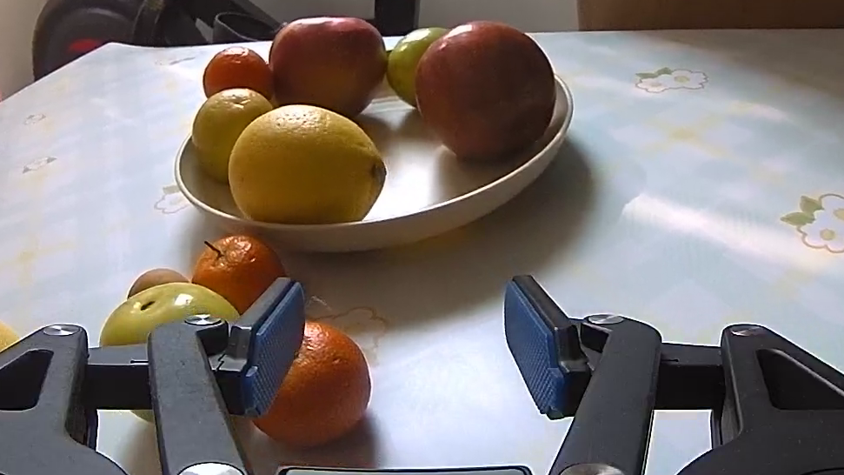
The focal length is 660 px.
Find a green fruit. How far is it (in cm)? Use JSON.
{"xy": [396, 76], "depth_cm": 35.3}
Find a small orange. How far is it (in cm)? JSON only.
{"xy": [324, 395], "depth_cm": 16.8}
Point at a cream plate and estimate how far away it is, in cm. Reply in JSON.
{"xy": [435, 179], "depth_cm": 30.1}
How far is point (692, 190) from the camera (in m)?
0.262
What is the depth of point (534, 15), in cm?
112.8
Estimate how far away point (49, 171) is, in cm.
39.5
